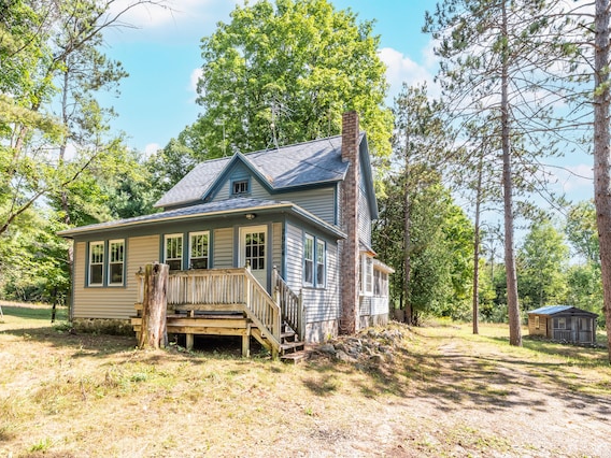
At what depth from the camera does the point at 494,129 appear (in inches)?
627

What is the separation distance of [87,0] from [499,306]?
5072cm

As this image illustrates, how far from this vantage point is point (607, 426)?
6338mm

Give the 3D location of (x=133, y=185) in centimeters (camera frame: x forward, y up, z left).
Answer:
(3168, 349, 1371)

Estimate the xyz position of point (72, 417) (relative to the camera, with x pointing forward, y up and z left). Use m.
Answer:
(5.51, -2.62, 3.24)

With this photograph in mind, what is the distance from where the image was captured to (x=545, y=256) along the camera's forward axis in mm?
48881

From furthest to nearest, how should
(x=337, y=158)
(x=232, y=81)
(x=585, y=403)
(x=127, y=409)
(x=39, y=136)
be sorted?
(x=232, y=81) > (x=337, y=158) > (x=39, y=136) > (x=585, y=403) > (x=127, y=409)

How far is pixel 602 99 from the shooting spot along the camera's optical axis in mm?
11147

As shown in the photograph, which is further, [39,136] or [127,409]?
[39,136]

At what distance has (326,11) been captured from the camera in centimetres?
2584

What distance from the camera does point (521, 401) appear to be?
7.69 meters

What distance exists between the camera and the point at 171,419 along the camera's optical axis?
5.53 m

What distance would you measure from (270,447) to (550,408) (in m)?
5.51

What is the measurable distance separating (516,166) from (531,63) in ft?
23.8

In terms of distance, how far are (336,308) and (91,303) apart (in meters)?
8.76

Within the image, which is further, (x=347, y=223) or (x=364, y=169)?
(x=364, y=169)

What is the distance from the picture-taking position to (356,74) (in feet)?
83.7

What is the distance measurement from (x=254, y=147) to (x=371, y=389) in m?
21.8

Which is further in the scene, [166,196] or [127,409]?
[166,196]

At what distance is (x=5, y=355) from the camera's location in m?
8.85

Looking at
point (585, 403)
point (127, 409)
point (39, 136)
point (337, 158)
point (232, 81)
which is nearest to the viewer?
point (127, 409)

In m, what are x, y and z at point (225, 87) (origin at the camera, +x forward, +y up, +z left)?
(26.22, 9.37, 5.30)

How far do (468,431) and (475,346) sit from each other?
1082 cm
